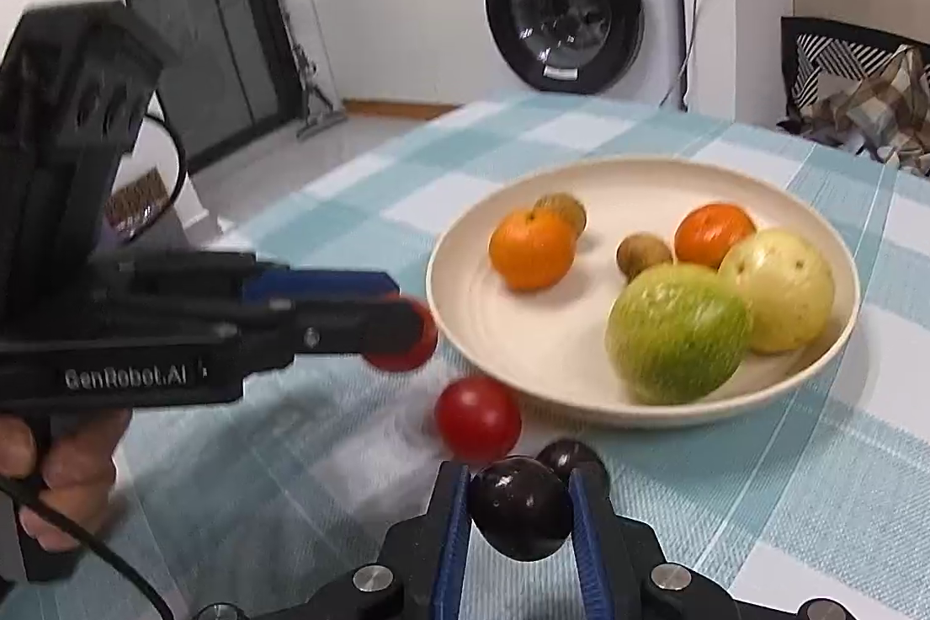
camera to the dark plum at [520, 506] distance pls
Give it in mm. 110 millimetres
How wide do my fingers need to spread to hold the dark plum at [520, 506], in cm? 2.2 centimetres
